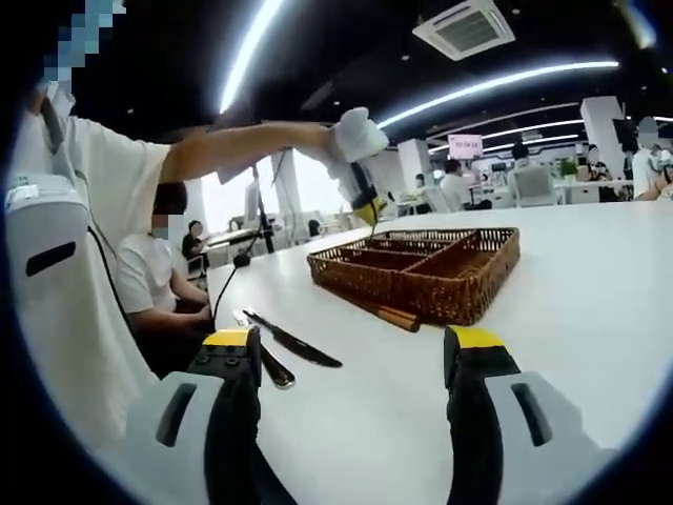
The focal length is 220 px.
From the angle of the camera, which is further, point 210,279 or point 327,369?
point 210,279

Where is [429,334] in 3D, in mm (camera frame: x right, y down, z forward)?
(82, 99, 196)

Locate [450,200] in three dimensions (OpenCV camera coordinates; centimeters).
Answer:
(104.0, -34.5, 207.5)

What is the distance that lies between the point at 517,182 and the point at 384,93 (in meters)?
2.653

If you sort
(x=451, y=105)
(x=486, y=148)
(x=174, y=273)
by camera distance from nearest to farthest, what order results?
1. (x=174, y=273)
2. (x=451, y=105)
3. (x=486, y=148)

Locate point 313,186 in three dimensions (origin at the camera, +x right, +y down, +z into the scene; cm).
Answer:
(-64.7, -91.3, 416.7)

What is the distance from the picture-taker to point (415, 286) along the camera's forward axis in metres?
0.229

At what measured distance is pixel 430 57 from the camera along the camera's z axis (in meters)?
2.229

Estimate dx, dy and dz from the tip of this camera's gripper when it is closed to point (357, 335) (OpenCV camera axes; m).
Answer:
(-0.001, 0.054, 0.098)

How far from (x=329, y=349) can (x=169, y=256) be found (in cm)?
95.9

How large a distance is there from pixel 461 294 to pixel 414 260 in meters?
0.142

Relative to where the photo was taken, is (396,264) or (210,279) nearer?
(396,264)

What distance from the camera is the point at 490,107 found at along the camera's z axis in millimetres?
3505

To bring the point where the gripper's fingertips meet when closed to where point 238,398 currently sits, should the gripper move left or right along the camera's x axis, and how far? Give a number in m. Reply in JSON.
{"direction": "left", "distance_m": 0.049}

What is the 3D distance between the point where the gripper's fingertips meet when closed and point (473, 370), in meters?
0.074

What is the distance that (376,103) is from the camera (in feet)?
11.503

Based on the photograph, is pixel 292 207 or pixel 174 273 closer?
pixel 174 273

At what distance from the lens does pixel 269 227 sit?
1.098m

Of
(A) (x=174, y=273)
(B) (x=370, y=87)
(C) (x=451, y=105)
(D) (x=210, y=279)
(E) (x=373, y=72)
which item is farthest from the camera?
(C) (x=451, y=105)

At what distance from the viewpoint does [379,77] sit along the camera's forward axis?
2748 mm

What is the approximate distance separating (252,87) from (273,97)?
1.403 feet

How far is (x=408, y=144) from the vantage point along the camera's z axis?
5000mm

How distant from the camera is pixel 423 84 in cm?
294.6

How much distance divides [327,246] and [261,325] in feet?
1.952

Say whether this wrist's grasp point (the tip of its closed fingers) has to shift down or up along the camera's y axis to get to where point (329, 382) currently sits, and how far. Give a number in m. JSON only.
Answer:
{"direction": "down", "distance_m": 0.068}

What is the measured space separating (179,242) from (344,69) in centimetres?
359.8

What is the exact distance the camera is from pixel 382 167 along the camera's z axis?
203.32 inches
